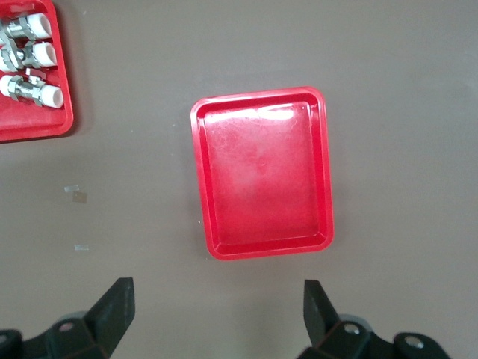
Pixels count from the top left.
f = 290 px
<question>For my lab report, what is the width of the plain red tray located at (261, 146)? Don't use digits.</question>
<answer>Two hundred sixty-two millimetres</answer>
